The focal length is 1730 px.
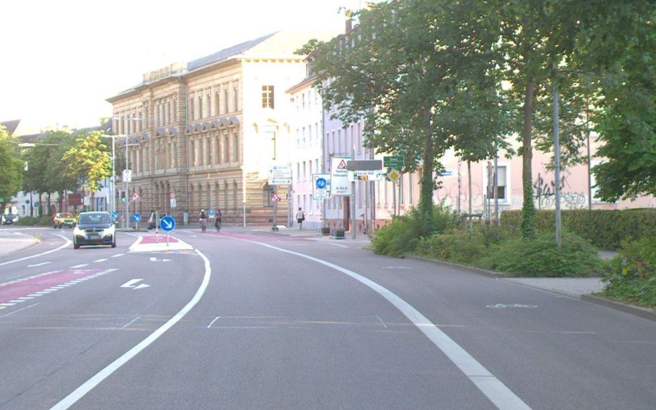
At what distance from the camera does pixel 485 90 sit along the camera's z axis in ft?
140

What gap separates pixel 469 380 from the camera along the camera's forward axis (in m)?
15.5

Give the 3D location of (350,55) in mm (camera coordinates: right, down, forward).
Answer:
(766, -4925, 57169)

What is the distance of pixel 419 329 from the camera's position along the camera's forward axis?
21399mm

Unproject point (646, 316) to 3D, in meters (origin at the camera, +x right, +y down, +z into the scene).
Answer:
(4.55, 1.58, 24.54)

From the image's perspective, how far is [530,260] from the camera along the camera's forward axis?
39.1 m

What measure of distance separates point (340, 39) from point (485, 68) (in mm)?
16133

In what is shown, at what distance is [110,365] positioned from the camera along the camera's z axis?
16.6 meters

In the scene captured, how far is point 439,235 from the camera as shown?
178 feet

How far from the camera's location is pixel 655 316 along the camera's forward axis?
24.3m

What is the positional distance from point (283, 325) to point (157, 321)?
6.23 ft

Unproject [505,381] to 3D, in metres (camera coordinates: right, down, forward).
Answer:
(1.58, 1.56, 15.36)

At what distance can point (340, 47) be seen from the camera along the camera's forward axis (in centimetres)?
5675

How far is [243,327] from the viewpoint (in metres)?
22.0

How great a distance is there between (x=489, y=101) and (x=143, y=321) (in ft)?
90.6
